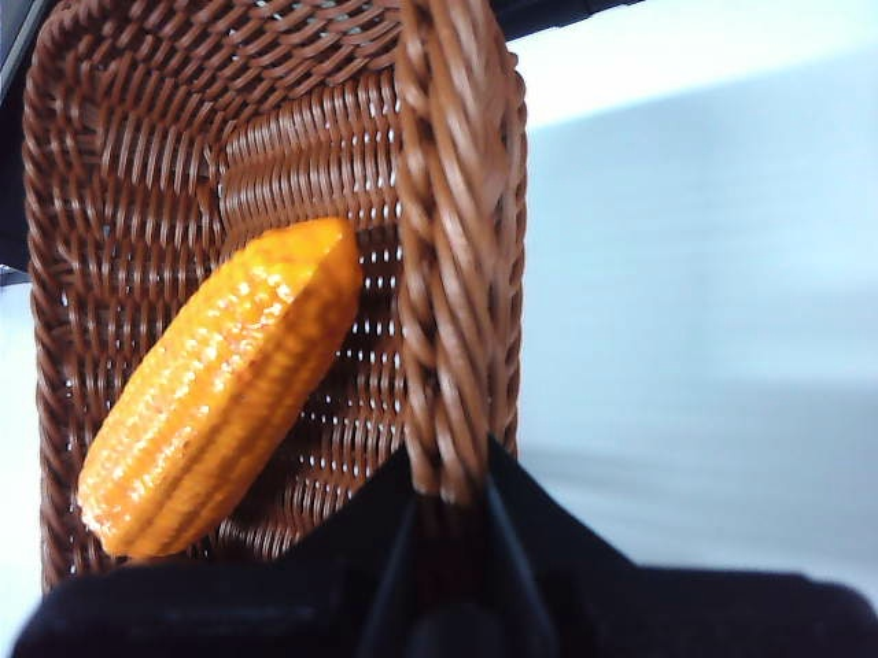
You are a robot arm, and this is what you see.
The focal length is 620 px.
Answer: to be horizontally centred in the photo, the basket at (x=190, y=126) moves right.
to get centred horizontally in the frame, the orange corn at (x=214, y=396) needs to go right.
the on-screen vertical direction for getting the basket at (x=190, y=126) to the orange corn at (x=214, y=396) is down
